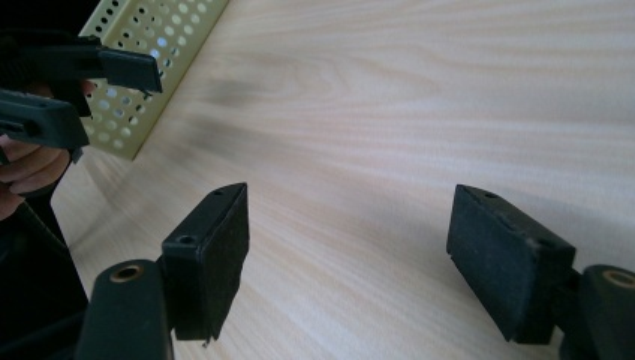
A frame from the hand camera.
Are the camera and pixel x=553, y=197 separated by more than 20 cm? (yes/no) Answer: No.
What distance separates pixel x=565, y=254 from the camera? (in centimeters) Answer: 5.5 cm or so.
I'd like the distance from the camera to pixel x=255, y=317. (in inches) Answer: Around 6.8 in.
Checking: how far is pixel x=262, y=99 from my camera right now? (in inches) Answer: About 10.0 in.
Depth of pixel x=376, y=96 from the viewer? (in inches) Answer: Around 7.1 in.
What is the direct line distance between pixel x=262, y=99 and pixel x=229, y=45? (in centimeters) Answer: Approximately 12.0 cm.
